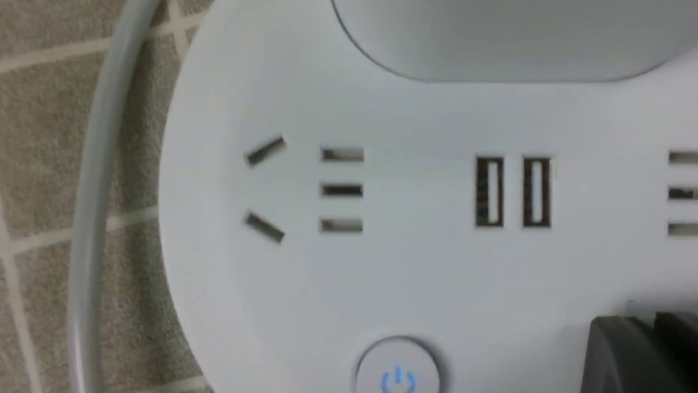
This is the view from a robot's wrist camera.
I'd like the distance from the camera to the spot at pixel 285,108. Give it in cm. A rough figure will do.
Approximately 12 cm.
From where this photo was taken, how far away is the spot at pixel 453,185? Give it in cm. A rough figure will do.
12 cm, roughly.
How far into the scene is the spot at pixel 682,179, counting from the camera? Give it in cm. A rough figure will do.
Its depth is about 12 cm.
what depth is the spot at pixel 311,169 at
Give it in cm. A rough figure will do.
Maybe 12 cm.
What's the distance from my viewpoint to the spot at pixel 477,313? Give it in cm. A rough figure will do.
Maybe 12 cm.
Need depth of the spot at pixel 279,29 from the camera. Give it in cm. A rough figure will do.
Roughly 12 cm.
